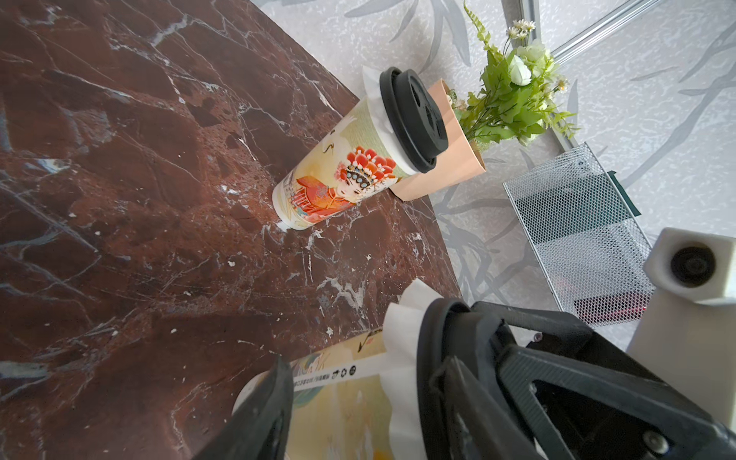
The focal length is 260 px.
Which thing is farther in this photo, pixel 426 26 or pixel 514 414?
pixel 426 26

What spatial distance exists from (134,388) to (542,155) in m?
0.882

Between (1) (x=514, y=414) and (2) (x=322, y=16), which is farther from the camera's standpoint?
(2) (x=322, y=16)

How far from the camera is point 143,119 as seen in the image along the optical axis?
0.715 feet

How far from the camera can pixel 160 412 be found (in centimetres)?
16.1

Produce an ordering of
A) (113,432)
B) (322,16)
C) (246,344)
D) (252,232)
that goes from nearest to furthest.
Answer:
1. (113,432)
2. (246,344)
3. (252,232)
4. (322,16)

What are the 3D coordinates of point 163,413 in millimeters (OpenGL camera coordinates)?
(-127, -109, -162)

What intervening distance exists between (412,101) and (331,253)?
0.208 metres

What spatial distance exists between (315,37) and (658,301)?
1.986 feet

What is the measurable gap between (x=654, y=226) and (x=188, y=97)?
0.875m

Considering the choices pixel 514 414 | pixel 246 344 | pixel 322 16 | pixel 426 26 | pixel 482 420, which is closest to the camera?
pixel 482 420

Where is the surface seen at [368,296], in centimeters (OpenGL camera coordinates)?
(0.4, -9.2, -37.5)

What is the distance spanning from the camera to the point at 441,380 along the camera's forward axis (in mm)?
100

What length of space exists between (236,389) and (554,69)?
1.994 ft

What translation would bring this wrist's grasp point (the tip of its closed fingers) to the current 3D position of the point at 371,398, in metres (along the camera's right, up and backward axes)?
(0.003, -0.028, -0.032)

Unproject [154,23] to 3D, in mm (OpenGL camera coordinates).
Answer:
(-213, 194, -259)

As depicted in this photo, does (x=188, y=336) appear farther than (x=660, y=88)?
No

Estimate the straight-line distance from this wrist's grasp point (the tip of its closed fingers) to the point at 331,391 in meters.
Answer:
0.066

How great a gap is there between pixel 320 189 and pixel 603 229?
0.634 metres

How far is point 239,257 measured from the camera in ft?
0.791

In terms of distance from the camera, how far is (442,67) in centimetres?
66.9

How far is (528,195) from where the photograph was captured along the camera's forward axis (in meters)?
0.611

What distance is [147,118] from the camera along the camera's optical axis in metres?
0.220

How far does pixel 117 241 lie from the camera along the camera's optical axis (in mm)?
175

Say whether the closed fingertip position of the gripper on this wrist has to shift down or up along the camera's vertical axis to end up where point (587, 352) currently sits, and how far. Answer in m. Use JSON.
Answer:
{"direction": "down", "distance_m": 0.022}

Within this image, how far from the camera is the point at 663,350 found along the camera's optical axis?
0.144 metres

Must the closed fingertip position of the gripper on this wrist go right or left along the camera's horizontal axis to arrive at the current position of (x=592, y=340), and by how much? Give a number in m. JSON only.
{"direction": "right", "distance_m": 0.143}
